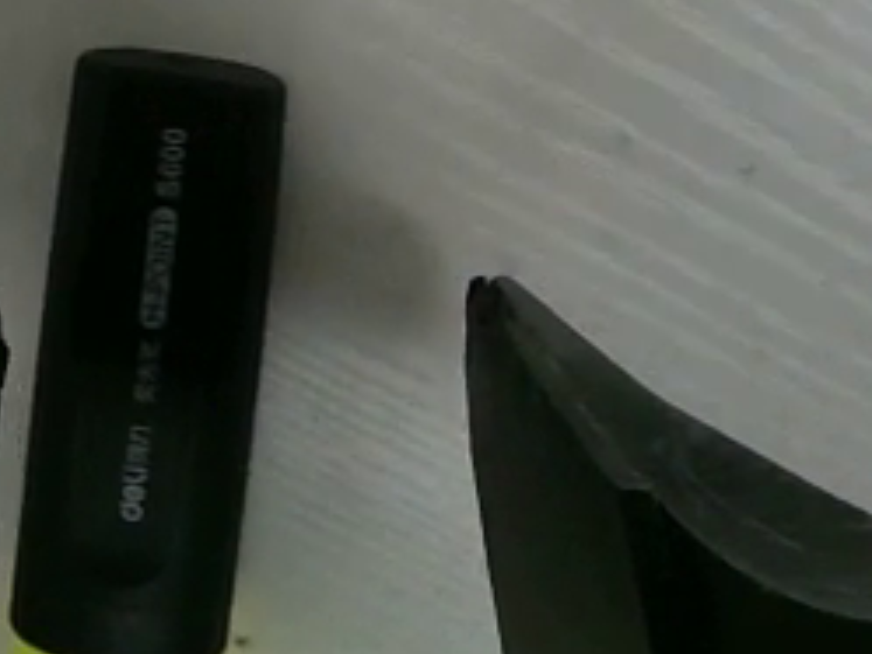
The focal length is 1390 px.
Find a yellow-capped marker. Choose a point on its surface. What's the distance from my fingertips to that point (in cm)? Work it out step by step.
Where the fingertips would meet: pixel (231, 311), depth ~ 14.9 cm
Yellow-capped marker: pixel (159, 264), depth ~ 15.2 cm
Forward = object depth - fingertip depth = 15.2 - 14.9 = 0.3 cm
Right of the fingertips ~ -0.8 cm
Down from the fingertips ~ -0.5 cm
Total distance = sqrt(forward**2 + right**2 + down**2) = sqrt(0.3**2 + (-0.8)**2 + (-0.5)**2) = 1.0 cm
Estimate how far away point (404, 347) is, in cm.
16.4
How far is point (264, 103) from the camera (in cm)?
15.0
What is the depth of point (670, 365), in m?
0.16
